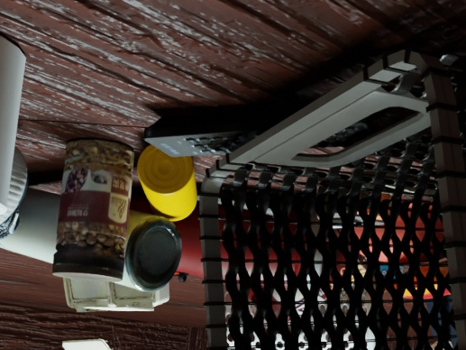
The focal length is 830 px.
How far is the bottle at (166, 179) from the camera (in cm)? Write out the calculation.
Endpoints: (147, 146), (180, 220)
Physical size ≈ 6.8 cm
Size in pixels = √((180 - 147)² + (220 - 146)²) = 81 px
Depth = focal length × physical size / size in pixels = 830 × 6.8 / 81 = 69.7 cm
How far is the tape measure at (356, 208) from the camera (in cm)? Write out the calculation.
Endpoints: (325, 198), (391, 196)
Physical size ≈ 5.7 cm
Size in pixels = √((391 - 325)² + (198 - 196)²) = 66 px
Depth = focal length × physical size / size in pixels = 830 × 5.7 / 66 = 71.7 cm
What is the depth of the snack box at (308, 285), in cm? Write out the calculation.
Endpoints: (238, 273), (379, 273)
Physical size ≈ 14.9 cm
Size in pixels = 379 - 238 = 141 px
Depth = focal length × physical size / size in pixels = 830 × 14.9 / 141 = 87.7 cm
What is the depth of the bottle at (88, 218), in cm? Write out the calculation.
Endpoints: (102, 139), (87, 276)
Physical size ≈ 10.9 cm
Size in pixels = √((102 - 87)² + (276 - 139)²) = 138 px
Depth = focal length × physical size / size in pixels = 830 × 10.9 / 138 = 65.6 cm
